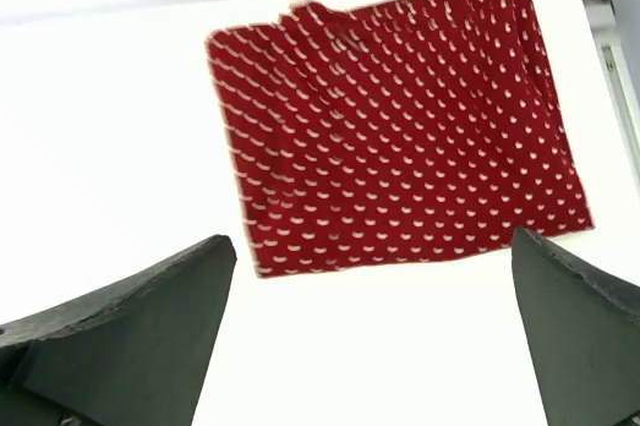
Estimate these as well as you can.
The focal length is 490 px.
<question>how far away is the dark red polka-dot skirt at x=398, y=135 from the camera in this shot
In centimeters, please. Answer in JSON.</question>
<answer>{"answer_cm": 34.3}</answer>
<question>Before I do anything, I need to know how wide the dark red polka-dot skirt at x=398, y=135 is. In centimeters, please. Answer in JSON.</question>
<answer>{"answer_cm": 23.9}</answer>
